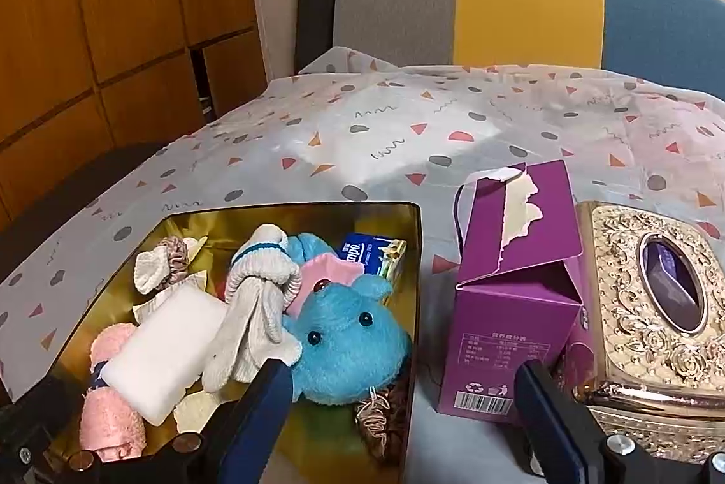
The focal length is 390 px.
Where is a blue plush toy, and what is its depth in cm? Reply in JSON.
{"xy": [352, 340], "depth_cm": 21.3}
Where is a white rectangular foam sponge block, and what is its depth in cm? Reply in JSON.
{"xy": [157, 363], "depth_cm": 20.5}
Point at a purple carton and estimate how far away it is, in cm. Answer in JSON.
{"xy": [518, 306], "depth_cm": 16.7}
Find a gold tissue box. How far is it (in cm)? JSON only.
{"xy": [664, 366], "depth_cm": 14.6}
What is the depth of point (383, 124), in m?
0.577
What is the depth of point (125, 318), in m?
0.302
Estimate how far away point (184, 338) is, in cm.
22.0
